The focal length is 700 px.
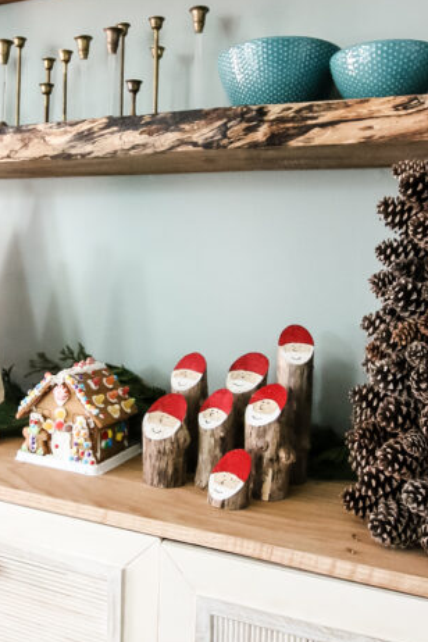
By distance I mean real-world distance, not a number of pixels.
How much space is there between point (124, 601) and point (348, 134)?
64 cm

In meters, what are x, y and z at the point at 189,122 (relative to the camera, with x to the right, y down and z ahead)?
(-0.04, -0.28, 0.96)

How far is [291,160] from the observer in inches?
42.9

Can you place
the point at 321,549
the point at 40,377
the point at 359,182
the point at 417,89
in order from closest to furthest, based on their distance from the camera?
the point at 321,549
the point at 417,89
the point at 359,182
the point at 40,377

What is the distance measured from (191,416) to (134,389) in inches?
7.1

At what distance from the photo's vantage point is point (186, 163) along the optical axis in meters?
1.12

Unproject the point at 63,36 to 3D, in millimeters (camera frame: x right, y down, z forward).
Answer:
(-303, -575, 1331)

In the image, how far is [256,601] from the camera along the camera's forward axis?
81cm

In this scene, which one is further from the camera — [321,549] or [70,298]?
[70,298]

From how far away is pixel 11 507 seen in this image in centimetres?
92

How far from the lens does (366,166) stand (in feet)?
3.75

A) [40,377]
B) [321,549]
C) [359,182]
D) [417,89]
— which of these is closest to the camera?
[321,549]

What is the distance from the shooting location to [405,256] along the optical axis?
34.0 inches

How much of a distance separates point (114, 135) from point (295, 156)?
0.27 meters

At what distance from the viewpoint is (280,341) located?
3.48ft

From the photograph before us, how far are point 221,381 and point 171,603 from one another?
0.47m

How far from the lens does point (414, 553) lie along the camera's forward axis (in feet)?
2.68

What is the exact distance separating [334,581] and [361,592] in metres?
0.03

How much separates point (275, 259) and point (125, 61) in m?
0.48

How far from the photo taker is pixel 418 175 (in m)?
0.85

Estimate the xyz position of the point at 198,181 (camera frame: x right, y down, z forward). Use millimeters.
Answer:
(-32, -253, 1239)

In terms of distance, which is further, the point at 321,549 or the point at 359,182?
the point at 359,182
